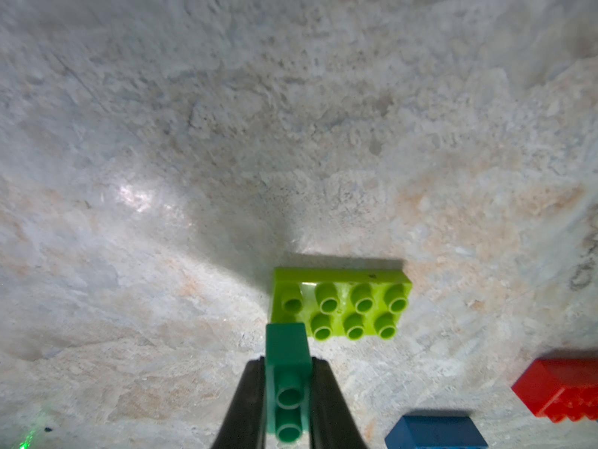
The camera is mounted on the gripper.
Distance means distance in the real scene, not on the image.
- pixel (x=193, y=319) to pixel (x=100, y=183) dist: 2.6 in
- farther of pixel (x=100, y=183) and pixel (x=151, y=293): pixel (x=151, y=293)
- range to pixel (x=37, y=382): 4.6 in
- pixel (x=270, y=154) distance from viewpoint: 3.5 in
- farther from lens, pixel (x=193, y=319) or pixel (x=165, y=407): pixel (x=165, y=407)
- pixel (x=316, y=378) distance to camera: 3.0 in
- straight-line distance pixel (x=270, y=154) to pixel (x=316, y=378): 2.8 in
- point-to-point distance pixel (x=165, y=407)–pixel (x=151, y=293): 3.2 in
